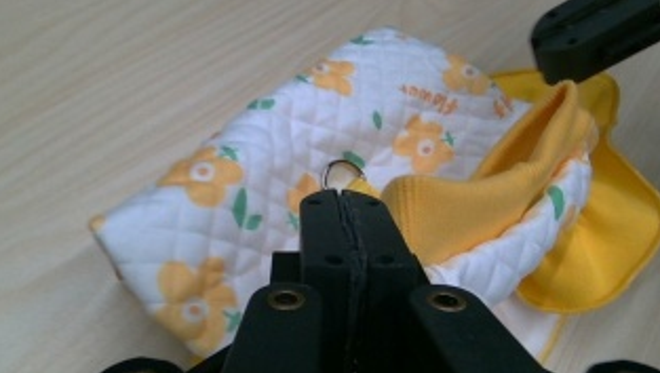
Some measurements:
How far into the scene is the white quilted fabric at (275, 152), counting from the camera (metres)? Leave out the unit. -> 0.179
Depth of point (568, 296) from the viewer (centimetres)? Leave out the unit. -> 19.6
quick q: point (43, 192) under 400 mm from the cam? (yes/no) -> Yes
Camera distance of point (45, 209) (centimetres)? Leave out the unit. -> 18.0
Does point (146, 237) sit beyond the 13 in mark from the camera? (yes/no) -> No
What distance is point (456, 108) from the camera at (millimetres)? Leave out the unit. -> 233
